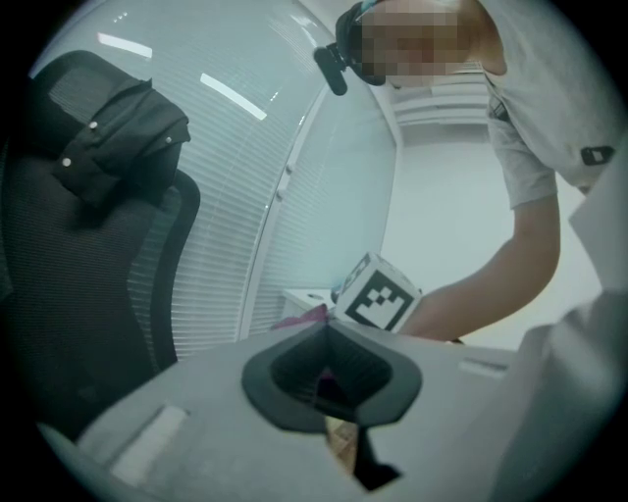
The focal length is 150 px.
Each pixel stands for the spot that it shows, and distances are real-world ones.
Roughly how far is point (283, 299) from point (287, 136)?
663 millimetres

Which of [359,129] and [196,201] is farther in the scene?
[359,129]

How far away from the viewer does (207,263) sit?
37.9cm

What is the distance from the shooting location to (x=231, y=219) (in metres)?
0.416

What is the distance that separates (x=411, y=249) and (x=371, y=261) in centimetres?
132.0

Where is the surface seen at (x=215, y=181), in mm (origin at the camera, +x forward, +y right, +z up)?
(363, -298, 197)

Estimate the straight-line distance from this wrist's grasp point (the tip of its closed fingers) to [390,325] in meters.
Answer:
0.065

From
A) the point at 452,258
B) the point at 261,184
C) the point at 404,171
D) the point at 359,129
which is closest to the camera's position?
the point at 261,184

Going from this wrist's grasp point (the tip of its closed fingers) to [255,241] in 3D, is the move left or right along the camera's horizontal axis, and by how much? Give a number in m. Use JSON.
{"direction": "left", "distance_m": 0.217}

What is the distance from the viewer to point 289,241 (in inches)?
22.98

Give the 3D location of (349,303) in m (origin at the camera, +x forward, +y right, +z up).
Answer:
(0.128, 0.030, -0.050)

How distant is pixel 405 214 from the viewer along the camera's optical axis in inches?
51.43

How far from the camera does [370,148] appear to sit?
0.980 m

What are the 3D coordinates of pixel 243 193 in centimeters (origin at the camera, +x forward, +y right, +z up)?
(43.2, -23.5, 17.8)

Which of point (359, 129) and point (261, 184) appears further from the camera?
point (359, 129)

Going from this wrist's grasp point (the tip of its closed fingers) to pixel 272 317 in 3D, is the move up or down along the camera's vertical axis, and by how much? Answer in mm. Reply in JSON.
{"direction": "down", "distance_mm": 226}

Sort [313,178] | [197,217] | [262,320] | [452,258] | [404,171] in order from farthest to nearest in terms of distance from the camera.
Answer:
[404,171] → [452,258] → [313,178] → [262,320] → [197,217]

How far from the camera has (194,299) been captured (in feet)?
1.161

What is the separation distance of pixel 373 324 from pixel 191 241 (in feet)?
1.527

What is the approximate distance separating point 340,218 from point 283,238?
37.5 cm

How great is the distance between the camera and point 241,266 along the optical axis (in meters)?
0.458

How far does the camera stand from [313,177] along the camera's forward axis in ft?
2.064

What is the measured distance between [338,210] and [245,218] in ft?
1.608

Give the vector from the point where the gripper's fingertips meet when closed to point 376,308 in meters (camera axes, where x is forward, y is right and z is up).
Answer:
(0.015, 0.046, -0.001)

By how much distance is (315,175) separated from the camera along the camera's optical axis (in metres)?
0.635

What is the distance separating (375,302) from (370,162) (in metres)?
1.177

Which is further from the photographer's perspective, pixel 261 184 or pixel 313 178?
pixel 313 178
